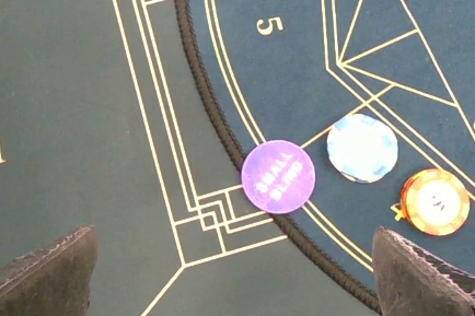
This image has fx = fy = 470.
### If someone looked at this image through the back of the sheet, on which side of the purple-blue disc at (279, 173) would they see the chip at (433, 195), left or right?
Left.

### If the chip at (433, 195) and the purple-blue disc at (279, 173) traded places in a tray, with the purple-blue disc at (279, 173) moving to where the chip at (433, 195) is, which way in the image would the purple-blue disc at (279, 173) move, left or right?
Right.

